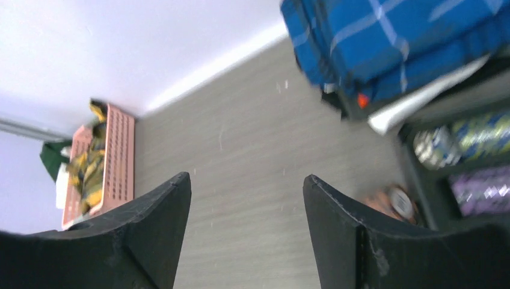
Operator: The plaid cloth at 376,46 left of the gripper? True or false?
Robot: false
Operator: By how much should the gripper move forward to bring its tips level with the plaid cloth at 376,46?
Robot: 0.119 m
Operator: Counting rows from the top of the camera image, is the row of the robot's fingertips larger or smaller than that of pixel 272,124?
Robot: larger
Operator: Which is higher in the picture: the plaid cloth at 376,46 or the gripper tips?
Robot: the plaid cloth at 376,46
